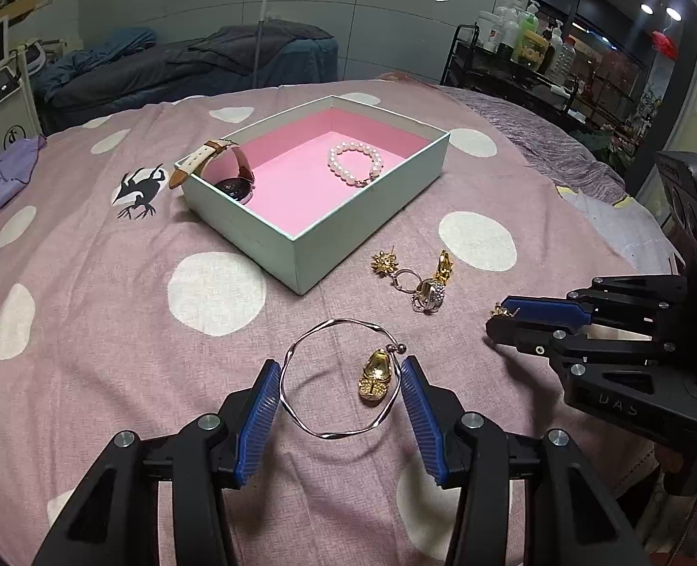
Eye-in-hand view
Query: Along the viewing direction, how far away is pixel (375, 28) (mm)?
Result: around 1004mm
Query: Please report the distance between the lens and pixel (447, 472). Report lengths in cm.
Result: around 6.2cm
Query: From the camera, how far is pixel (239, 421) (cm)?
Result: around 7.7cm
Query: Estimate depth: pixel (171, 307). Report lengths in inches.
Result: around 6.6in
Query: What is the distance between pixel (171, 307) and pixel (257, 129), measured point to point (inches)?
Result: around 7.3in
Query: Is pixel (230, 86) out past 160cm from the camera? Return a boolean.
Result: false
